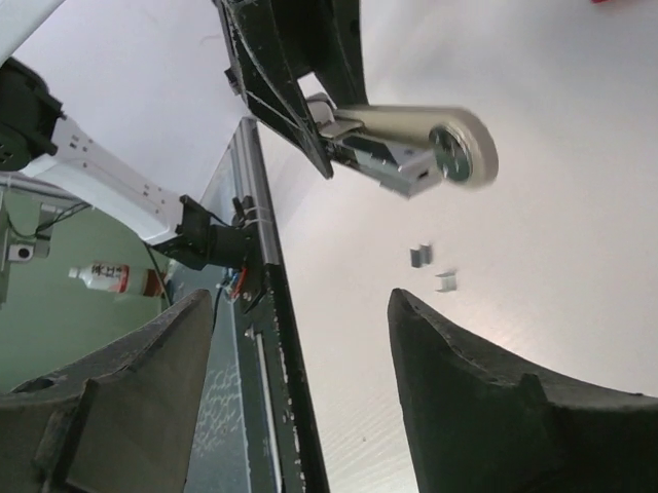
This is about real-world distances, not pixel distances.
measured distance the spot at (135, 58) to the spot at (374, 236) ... 56.6 centimetres
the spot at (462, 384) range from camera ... 8.3 centimetres
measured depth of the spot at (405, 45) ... 46.3 centimetres
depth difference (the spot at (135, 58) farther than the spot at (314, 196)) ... 16.7 centimetres
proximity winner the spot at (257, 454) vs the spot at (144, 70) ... the spot at (257, 454)
